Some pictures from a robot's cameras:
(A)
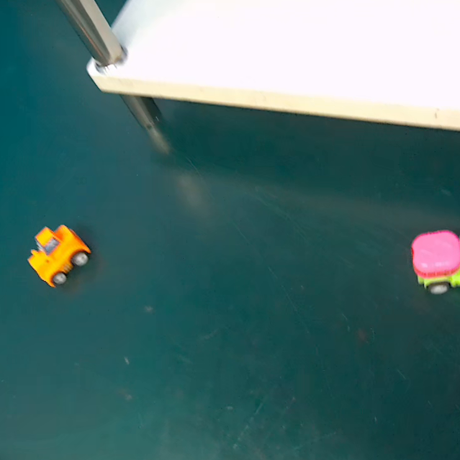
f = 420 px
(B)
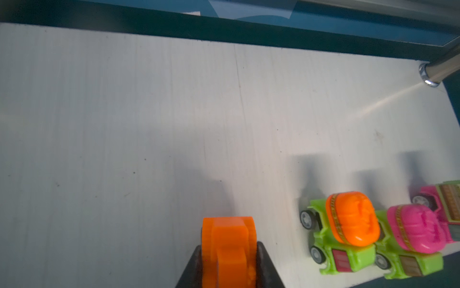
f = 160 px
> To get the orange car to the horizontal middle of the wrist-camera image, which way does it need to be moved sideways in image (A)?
right
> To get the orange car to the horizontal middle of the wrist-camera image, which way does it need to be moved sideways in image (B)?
left
